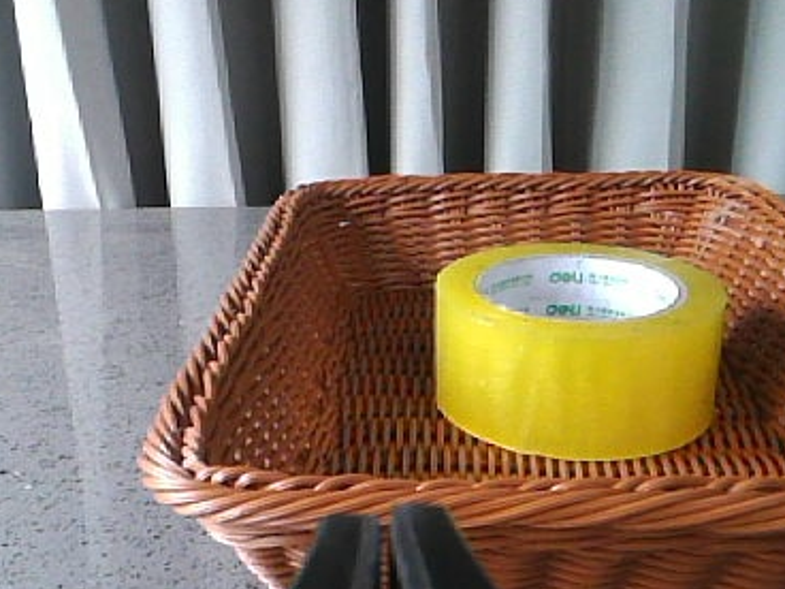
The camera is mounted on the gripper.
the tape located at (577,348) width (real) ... 105mm.
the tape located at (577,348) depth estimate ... 359mm.
